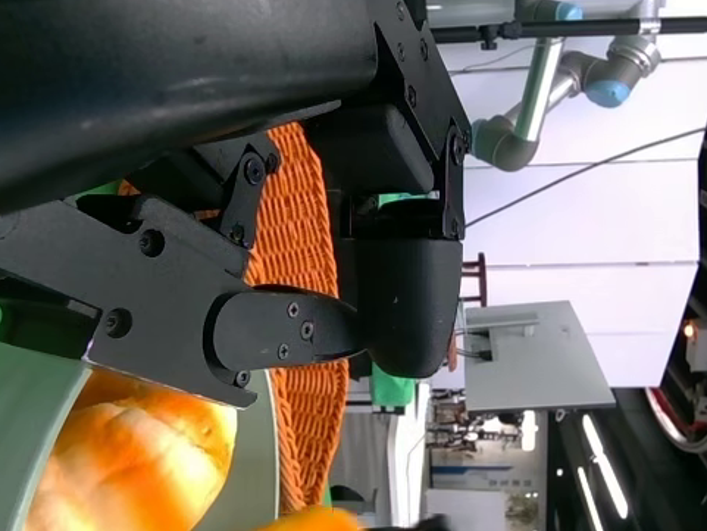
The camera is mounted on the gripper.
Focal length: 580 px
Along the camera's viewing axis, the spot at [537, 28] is 32 inches out.
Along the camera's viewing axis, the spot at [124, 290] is 4 inches out.
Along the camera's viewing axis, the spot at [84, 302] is 3 inches out.
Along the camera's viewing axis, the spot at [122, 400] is 7 inches out.
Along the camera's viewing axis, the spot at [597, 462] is 222 inches out.
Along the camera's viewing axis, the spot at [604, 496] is 222 inches out.
